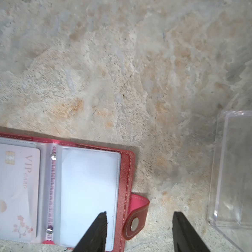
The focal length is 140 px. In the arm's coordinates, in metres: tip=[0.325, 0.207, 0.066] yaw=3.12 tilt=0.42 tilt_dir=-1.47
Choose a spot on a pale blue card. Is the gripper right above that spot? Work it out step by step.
Pale blue card: pixel (88, 189)
Spot straight below the gripper: (140, 189)
Gap right in the image ≈ -0.052 m
Gap up in the image ≈ 0.001 m
Image right, in the arm's axes = (cos(yaw), sin(yaw)) = (cos(3.12), sin(3.12)) = (-1.000, 0.022)
Image up, in the arm's axes = (-sin(yaw), cos(yaw)) = (-0.022, -1.000)
Move = gap right × image right + gap up × image up = -0.052 × (-1.000, 0.022) + 0.001 × (-0.022, -1.000) = (0.052, -0.002) m
Target = tip + move = (0.325, 0.207) + (0.052, -0.002) = (0.377, 0.205) m
Distance to move = √(0.052² + (-0.002)²) = 0.052 m
Lined up (within 0.02 m)? 0.052 ≥ 0.02, so no
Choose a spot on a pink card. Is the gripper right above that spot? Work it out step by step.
Pink card: pixel (10, 189)
Spot straight below the gripper: (140, 189)
Gap right in the image ≈ -0.130 m
Gap up in the image ≈ 0.002 m
Image right, in the arm's axes = (cos(yaw), sin(yaw)) = (cos(3.12), sin(3.12)) = (-1.000, 0.022)
Image up, in the arm's axes = (-sin(yaw), cos(yaw)) = (-0.022, -1.000)
Move = gap right × image right + gap up × image up = -0.130 × (-1.000, 0.022) + 0.002 × (-0.022, -1.000) = (0.130, -0.005) m
Target = tip + move = (0.325, 0.207) + (0.130, -0.005) = (0.455, 0.202) m
Distance to move = √(0.130² + (-0.005)²) = 0.130 m
Lined up (within 0.02 m)? 0.130 ≥ 0.02, so no
